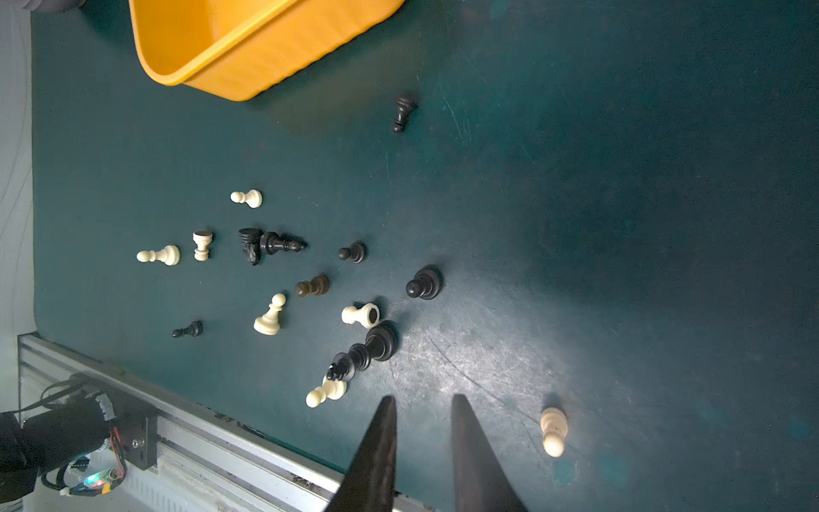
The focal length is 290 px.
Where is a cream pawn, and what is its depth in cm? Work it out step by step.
Position in the image: (553, 432)
Edges: (551, 407), (557, 456)
Size in pixels = √((557 - 551)² + (456 - 407)²) = 49 px
Real size ≈ 2.7 cm
Depth = focal length × real size / size in pixels = 290 × 2.7 / 49 = 16.0 cm
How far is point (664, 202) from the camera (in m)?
0.161
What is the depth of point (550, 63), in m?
0.182
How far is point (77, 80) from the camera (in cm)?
42.1
